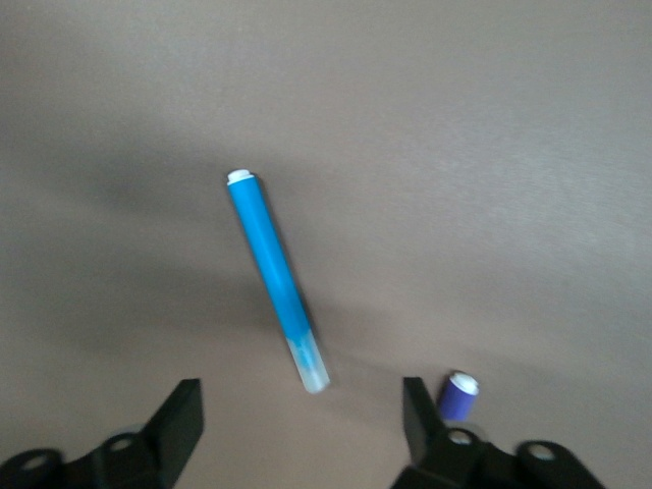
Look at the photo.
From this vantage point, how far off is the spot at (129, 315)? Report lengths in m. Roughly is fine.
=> Maybe 0.24 m.
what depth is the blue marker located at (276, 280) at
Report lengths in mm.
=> Roughly 215 mm from the viewpoint.
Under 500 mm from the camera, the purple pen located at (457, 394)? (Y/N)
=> Y.
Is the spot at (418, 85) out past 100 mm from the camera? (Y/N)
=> Y.
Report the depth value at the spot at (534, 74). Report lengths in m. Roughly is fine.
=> Estimated at 0.20 m.
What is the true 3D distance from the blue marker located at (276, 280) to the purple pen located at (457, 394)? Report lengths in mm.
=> Close to 121 mm.
